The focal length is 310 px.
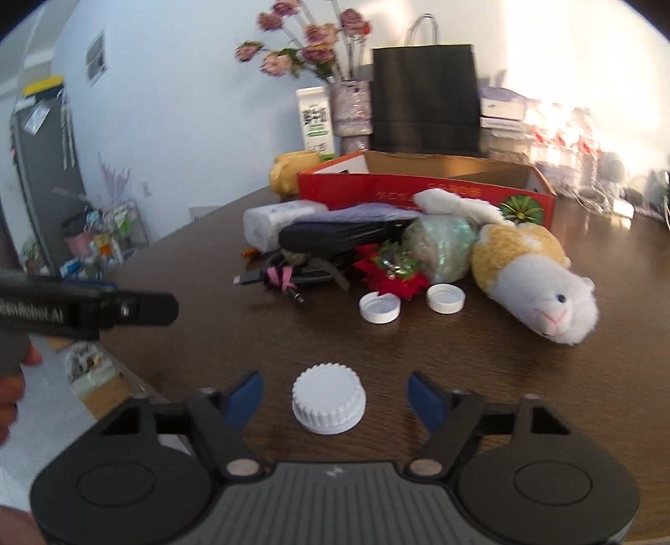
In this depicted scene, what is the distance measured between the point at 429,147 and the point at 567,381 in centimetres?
63.5

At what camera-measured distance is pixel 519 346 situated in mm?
193

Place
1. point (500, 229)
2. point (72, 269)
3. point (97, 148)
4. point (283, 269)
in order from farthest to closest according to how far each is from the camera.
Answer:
point (72, 269), point (97, 148), point (283, 269), point (500, 229)

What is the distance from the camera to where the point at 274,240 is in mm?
323

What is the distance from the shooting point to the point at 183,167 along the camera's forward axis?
120.7cm

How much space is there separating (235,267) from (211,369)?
0.161 m

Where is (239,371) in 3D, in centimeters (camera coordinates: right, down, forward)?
(-6.6, 4.7, 20.2)

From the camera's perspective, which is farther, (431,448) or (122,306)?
(122,306)

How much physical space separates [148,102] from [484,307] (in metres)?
1.670

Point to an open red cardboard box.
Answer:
(417, 187)

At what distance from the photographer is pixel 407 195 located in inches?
13.56

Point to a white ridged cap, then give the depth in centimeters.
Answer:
(329, 403), 15.2 centimeters

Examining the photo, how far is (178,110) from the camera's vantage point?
1041 millimetres

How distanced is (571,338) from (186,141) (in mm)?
1447

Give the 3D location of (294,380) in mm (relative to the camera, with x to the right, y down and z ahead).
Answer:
(-26, 49, 193)

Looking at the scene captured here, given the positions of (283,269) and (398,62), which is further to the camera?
(398,62)

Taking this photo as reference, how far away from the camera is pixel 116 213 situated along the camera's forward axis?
1.363m

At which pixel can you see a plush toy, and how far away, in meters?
(536, 285), 0.177 meters

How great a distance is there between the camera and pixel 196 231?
0.477 metres

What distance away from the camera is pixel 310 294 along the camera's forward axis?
0.892 ft
